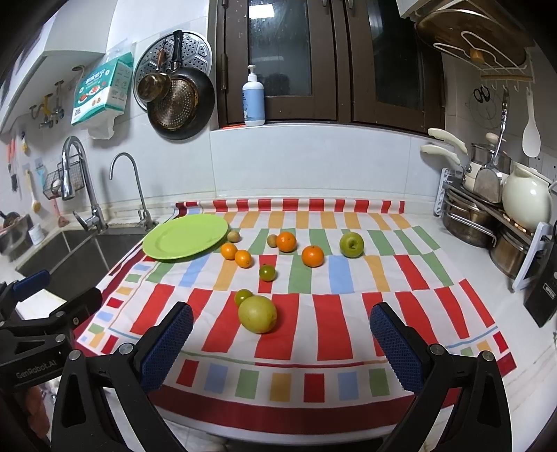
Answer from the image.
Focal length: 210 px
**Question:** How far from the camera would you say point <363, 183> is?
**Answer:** 23.2 in

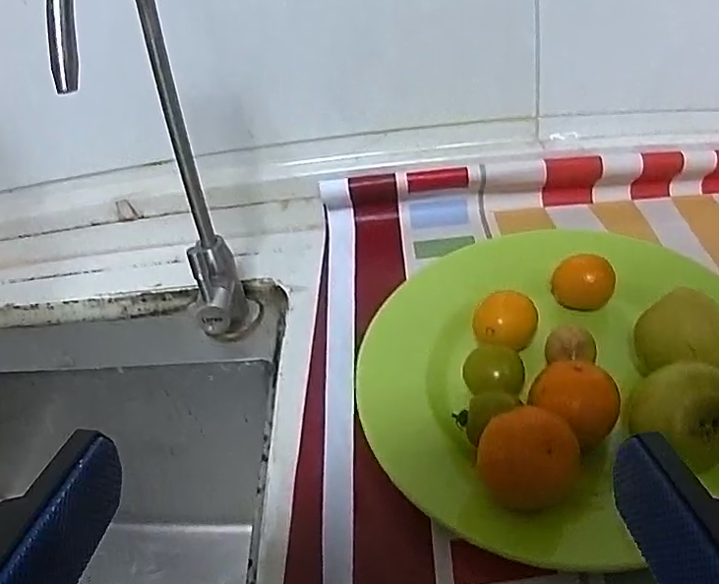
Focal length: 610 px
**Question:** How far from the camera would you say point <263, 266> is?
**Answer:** 16.2 in

